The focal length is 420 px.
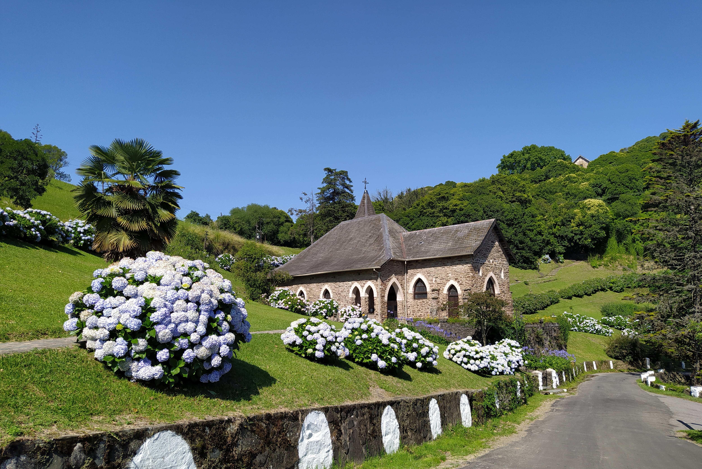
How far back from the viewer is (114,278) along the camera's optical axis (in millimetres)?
5223

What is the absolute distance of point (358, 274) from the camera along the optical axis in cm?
2552

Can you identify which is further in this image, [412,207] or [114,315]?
[412,207]

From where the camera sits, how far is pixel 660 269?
101 feet

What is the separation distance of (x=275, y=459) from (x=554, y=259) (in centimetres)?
5960

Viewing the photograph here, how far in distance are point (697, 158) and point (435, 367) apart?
2638 centimetres

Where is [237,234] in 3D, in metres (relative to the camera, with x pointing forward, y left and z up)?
(65.25, 17.74, 0.08)

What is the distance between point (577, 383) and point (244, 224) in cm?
5379

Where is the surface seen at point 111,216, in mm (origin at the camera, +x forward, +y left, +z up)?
(13805, 7957, 589)

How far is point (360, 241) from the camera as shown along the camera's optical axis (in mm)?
28219

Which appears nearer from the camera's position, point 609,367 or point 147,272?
point 147,272

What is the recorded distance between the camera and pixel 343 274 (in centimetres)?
2625

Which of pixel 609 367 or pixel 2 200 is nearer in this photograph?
pixel 2 200

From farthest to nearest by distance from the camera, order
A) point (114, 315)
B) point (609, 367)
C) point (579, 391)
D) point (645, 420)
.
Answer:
point (609, 367), point (579, 391), point (645, 420), point (114, 315)

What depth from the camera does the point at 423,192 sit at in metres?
72.4

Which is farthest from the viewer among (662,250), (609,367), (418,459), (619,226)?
(619,226)

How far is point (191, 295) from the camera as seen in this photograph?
5.36 metres

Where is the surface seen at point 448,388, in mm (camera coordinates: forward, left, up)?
(10828, -2549, -4011)

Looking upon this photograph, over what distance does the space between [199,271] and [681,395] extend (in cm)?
2262

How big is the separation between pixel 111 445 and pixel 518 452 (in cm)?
781

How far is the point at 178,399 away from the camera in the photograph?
5180 mm

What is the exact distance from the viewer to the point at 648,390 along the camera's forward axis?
20578 mm

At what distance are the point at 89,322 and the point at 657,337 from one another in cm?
2910
